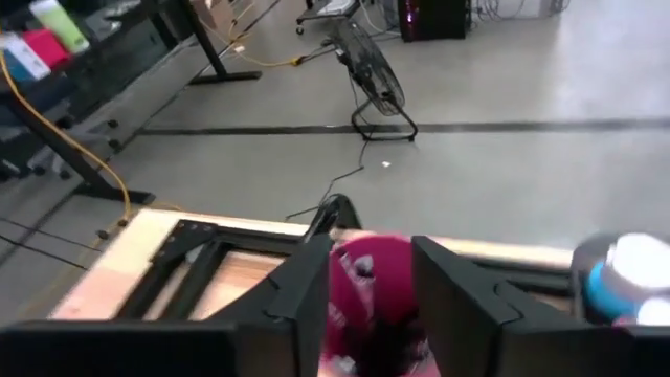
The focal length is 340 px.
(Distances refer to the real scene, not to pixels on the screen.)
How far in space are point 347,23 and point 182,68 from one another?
217.2 centimetres

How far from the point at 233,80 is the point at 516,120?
6.949 feet

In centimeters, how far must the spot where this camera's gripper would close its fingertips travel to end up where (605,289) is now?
15.5

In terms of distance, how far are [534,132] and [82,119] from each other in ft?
10.928

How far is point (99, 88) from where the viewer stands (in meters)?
3.077

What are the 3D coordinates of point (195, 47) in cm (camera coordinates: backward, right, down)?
(-357.9, -150.9, -153.1)

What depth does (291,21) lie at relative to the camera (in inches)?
129.79

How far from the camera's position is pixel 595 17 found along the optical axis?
2043mm

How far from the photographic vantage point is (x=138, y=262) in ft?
1.317

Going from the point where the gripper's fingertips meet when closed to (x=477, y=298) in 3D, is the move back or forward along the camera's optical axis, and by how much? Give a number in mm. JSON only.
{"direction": "back", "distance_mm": 46}

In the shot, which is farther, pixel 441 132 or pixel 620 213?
pixel 441 132

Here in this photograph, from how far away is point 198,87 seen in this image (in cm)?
283.8

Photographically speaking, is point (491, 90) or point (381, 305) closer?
point (381, 305)

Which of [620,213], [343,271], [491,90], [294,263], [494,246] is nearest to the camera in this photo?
[294,263]

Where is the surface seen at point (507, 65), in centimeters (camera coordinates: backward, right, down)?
(-194.3, 98.2, -72.9)

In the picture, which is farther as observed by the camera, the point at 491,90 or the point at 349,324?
the point at 491,90

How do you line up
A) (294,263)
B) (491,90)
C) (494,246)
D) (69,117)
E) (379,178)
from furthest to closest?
(69,117)
(491,90)
(379,178)
(494,246)
(294,263)

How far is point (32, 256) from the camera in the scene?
178.5 cm

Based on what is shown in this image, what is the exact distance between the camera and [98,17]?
189.5 cm

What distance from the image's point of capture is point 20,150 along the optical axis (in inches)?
90.20

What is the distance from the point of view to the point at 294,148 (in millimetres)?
1898

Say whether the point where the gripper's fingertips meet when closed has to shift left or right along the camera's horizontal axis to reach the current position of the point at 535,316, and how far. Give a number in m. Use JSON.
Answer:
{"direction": "right", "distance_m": 0.023}

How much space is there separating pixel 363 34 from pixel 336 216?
1516 mm

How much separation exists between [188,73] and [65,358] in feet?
11.560

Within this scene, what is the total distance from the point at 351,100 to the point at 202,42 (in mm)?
1391

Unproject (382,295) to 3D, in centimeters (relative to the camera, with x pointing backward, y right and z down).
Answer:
(-19.4, 2.6, 6.0)

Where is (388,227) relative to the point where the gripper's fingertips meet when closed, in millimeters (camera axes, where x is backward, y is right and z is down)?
(-1262, 198, 126)
